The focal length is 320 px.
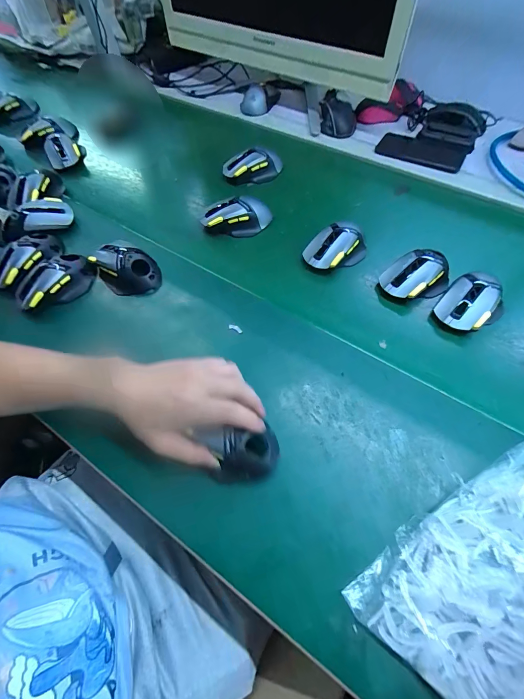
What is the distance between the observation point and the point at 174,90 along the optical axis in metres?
0.825

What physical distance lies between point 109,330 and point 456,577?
57.4 centimetres

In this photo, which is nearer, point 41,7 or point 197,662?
point 197,662

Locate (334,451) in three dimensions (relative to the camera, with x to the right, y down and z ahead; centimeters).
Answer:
(8.2, 11.5, 36.3)

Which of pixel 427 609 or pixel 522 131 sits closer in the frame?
pixel 427 609

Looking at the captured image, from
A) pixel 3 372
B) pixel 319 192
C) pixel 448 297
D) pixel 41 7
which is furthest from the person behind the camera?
pixel 41 7

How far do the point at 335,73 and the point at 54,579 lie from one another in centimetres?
92.7

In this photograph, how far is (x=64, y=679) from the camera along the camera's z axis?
0.272 meters

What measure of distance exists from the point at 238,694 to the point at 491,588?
0.317m

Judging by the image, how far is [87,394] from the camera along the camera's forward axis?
344mm

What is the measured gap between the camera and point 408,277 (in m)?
0.456

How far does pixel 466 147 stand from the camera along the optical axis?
0.630 meters

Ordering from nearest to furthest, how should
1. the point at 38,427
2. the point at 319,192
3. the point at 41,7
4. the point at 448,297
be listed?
the point at 448,297 → the point at 319,192 → the point at 38,427 → the point at 41,7

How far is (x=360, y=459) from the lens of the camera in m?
0.355

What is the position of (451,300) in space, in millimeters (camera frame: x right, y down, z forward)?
(259, -67, 441)

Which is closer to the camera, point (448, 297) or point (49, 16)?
point (448, 297)

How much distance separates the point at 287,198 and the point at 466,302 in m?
0.348

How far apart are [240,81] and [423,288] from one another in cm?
73.9

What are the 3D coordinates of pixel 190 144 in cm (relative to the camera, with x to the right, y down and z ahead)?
(-18.7, -53.8, 84.6)

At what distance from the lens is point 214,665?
1.232 ft

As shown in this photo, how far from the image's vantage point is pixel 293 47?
620 mm

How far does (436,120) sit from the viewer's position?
65.8 cm

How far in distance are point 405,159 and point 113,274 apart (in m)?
0.583
